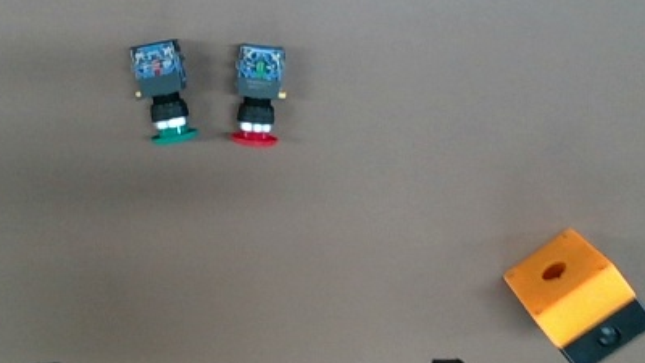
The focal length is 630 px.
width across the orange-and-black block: 7 cm
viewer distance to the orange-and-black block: 48 cm
